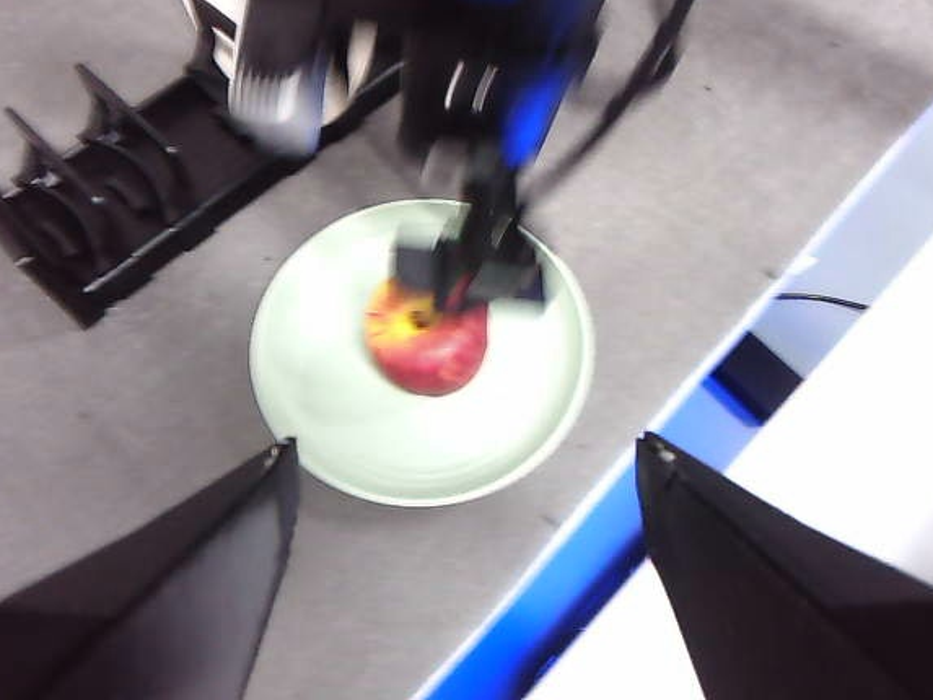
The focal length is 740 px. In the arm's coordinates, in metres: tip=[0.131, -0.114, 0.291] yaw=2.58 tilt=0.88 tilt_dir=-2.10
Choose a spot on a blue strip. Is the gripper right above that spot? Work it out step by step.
Blue strip: at (586, 544)
Going straight down, the gripper lands at: (490, 640)
Gap right in the picture ~ 0.055 m
Gap up in the picture ~ 0.048 m
Picture right, in the arm's axes = (cos(yaw), sin(yaw)) = (cos(2.58), sin(2.58)) = (-0.846, 0.533)
Picture up, in the arm's axes = (-sin(yaw), cos(yaw)) = (-0.533, -0.846)
Move = gap right * picture right + gap up * picture up = 0.055 * (-0.846, 0.533) + 0.048 * (-0.533, -0.846) = (-0.072, -0.011) m
Target = tip + move = (0.131, -0.114) + (-0.072, -0.011) = (0.059, -0.125) m
Length of the move = sqrt((-0.072)**2 + (-0.011)**2) = 0.073 m
Lined up (within 0.02 m)? 0.073 >= 0.02, so no
